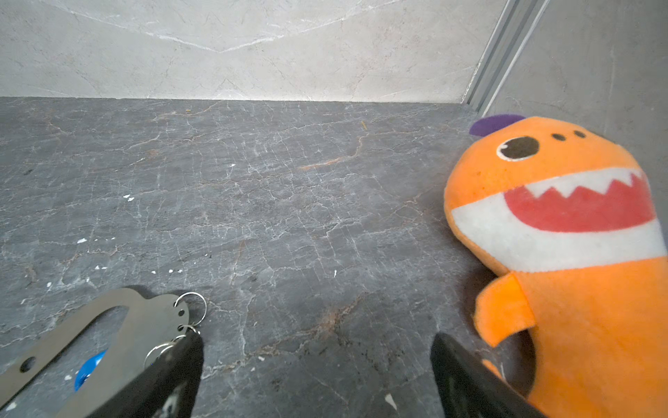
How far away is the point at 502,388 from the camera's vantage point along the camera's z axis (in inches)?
2.44

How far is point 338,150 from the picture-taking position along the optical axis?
0.309 m

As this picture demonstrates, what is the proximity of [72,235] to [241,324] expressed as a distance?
182 mm

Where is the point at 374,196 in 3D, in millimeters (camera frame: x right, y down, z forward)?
(60, -12, 256)

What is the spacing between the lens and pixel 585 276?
136 mm

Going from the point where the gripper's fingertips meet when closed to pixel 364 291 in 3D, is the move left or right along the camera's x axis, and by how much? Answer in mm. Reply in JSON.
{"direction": "right", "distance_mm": 38}

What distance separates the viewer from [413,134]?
1.111 ft

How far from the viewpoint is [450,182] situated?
20.0 cm

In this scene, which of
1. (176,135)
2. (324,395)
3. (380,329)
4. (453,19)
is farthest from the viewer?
(453,19)

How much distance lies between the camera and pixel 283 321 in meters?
0.173

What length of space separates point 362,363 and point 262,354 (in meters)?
0.068

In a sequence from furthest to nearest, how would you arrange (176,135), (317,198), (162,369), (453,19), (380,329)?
(453,19) > (176,135) > (317,198) > (380,329) > (162,369)

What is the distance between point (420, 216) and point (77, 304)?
0.981 feet

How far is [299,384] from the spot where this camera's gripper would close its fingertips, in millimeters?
78

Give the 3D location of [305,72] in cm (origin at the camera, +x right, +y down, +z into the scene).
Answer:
(-2.3, -21.4, 39.3)

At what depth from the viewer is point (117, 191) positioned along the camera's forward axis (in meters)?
0.250

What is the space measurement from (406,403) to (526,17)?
487 millimetres

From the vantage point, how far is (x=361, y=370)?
0.155 metres

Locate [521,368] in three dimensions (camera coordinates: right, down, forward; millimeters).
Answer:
(136, 100, 157)

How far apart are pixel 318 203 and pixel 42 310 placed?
0.229 meters

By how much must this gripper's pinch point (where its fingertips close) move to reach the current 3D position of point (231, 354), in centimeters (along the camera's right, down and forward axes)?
(-5.8, 4.1, 6.4)

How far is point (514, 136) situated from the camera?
177 millimetres

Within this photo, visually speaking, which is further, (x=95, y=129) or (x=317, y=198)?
(x=95, y=129)

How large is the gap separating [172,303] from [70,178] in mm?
210

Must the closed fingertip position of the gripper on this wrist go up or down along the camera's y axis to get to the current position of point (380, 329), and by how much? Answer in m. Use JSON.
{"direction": "down", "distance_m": 0.032}

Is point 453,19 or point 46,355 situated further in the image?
point 453,19

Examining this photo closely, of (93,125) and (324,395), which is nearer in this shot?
(324,395)
